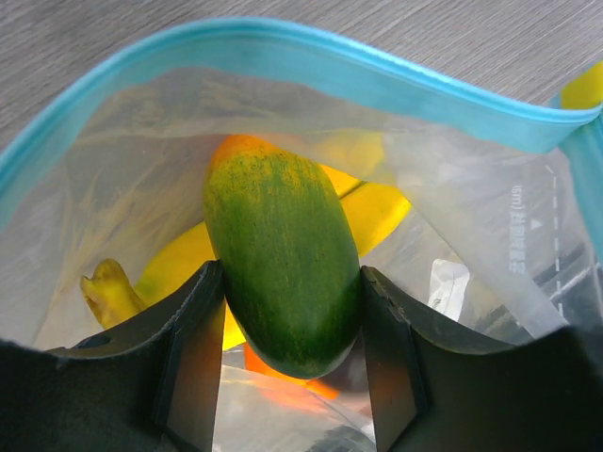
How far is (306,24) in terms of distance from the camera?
8.46 inches

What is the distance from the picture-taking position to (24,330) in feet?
0.720

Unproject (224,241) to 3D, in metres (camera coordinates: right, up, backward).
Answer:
(-0.029, -0.005, -0.139)

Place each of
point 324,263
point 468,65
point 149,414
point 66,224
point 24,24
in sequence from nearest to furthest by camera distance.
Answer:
point 149,414 → point 324,263 → point 24,24 → point 66,224 → point 468,65

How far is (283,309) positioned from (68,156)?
15.5 cm

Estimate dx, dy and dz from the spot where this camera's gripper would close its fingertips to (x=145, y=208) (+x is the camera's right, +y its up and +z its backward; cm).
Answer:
(-9.0, 3.0, -7.1)

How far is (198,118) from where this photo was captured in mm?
213

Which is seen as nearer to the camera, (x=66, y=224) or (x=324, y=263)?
(x=324, y=263)

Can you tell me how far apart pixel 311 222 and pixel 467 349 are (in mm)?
79

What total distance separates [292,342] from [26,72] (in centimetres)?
18.2

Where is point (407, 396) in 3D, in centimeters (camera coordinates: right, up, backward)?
(2.3, -3.8, -8.2)

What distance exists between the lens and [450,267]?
0.329 metres

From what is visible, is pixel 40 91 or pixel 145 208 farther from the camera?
pixel 145 208

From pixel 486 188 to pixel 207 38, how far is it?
245 mm

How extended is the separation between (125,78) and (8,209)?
9.3 centimetres

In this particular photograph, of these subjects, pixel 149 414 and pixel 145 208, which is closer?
pixel 149 414

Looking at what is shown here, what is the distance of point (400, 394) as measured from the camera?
0.287 ft

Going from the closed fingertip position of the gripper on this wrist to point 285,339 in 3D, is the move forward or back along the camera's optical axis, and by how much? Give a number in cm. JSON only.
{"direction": "back", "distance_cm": 2.4}

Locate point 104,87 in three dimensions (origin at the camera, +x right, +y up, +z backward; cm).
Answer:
(-10.3, 7.3, -18.9)

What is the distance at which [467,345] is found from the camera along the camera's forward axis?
2.78 inches

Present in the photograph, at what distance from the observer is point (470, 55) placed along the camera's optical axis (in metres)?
0.260

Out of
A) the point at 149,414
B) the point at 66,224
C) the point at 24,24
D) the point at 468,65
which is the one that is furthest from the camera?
the point at 468,65

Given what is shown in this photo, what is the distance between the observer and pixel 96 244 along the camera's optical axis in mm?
217

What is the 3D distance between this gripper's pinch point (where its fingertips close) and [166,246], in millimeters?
111

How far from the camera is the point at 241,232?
134mm

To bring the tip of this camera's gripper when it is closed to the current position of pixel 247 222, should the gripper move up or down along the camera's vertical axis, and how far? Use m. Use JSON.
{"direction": "up", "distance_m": 0.020}

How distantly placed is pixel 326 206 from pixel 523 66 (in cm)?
24.0
